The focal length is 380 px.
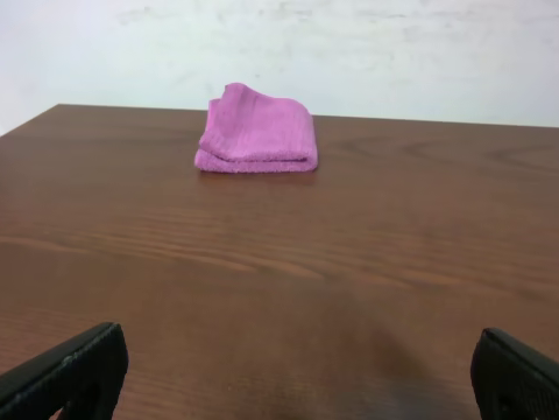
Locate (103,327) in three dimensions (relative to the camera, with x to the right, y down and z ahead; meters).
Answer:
(-0.041, 0.027, 0.090)

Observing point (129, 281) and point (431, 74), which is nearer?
point (129, 281)

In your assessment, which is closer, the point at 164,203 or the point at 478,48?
the point at 164,203

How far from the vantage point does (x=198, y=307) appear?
30.8cm

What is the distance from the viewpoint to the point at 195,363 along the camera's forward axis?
0.27 metres

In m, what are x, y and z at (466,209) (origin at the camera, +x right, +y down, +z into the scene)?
(0.200, -0.001, 0.395)

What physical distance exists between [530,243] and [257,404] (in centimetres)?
29.0

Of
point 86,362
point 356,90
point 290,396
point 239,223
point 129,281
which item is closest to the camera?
point 86,362

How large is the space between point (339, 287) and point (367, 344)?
0.06 metres

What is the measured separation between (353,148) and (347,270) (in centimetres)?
23.5

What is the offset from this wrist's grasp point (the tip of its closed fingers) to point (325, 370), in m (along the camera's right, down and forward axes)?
(0.028, 0.076, 0.162)

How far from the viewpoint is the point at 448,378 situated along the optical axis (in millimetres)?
247

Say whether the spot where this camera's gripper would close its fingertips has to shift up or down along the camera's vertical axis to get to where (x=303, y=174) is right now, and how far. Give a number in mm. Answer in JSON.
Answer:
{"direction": "up", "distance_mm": 78}

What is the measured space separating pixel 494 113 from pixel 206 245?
50.7 centimetres

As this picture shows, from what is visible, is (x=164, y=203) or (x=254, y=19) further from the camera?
(x=254, y=19)

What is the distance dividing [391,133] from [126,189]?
372 millimetres

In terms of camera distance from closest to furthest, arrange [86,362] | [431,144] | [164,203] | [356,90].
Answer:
[86,362] < [164,203] < [431,144] < [356,90]

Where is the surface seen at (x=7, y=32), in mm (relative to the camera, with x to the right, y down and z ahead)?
(-489, -320, 696)

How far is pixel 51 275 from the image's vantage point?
34.6cm

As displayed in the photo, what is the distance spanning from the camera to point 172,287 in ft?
1.07

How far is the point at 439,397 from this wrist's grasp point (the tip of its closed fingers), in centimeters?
19.4

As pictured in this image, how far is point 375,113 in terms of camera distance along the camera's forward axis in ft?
2.08

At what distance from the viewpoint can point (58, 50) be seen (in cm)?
69.4

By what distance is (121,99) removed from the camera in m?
0.72

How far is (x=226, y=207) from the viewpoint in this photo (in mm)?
419

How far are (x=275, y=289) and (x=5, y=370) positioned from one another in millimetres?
200

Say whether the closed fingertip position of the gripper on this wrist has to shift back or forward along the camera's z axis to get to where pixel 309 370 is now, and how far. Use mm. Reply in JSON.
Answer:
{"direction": "forward", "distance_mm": 163}
